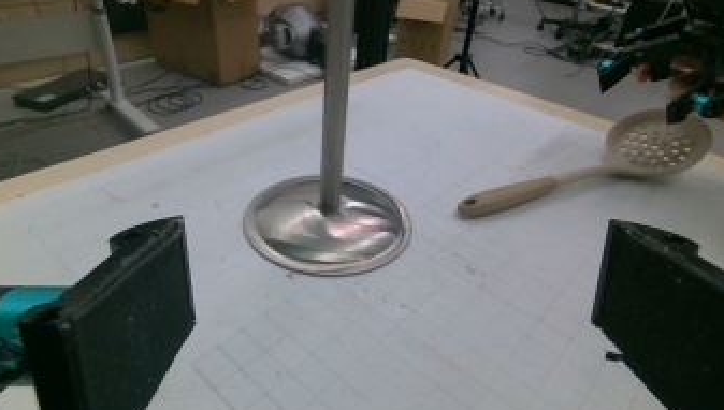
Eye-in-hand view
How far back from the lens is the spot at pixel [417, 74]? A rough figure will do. 32 in.
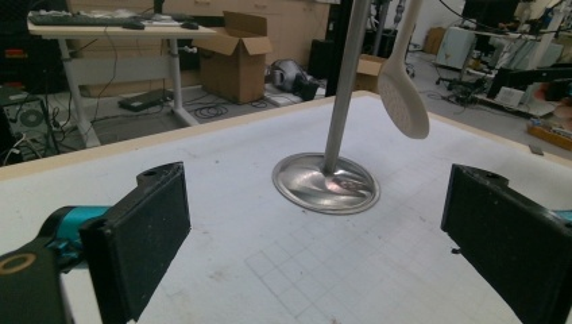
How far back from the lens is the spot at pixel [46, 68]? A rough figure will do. 72 in.
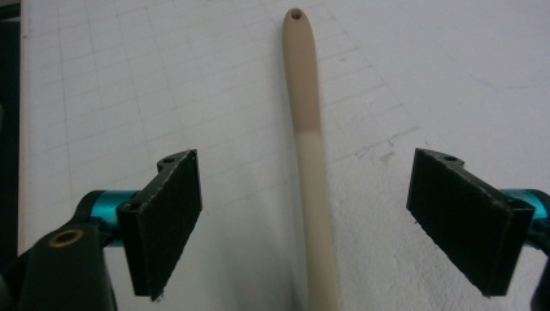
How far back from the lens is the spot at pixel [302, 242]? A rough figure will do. 6 in.
